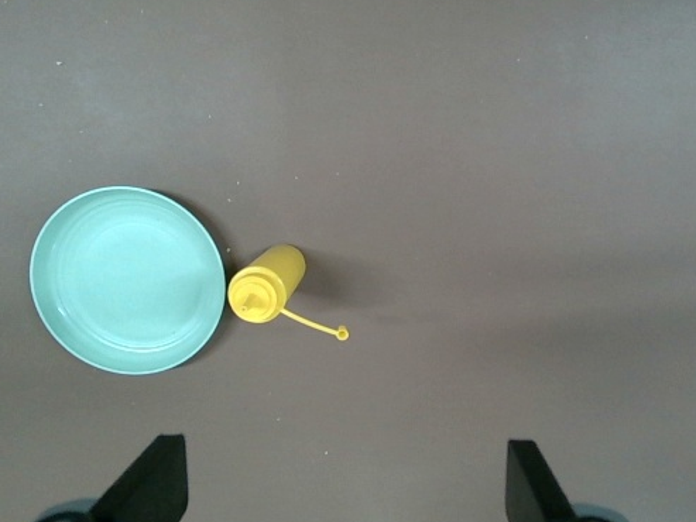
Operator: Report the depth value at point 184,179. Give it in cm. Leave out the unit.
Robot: 57.8
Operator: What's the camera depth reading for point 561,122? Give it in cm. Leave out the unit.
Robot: 54.9
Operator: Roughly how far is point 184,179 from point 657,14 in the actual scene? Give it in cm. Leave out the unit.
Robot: 51.3
